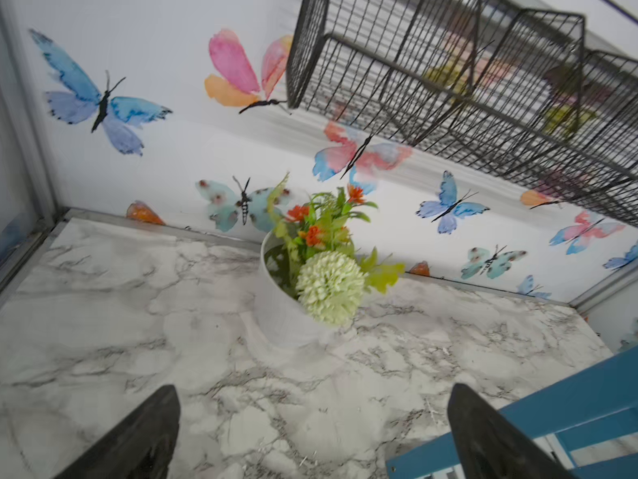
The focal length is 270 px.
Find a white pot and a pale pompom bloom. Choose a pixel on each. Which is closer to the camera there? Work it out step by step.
White pot: pixel (290, 327), depth: about 30.8 cm
Pale pompom bloom: pixel (330, 280), depth: about 24.5 cm
Compare the depths: 24.5 < 30.8
Answer: pale pompom bloom
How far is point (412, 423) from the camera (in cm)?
35.6
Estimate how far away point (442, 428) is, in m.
0.367
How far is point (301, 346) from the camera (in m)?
0.369
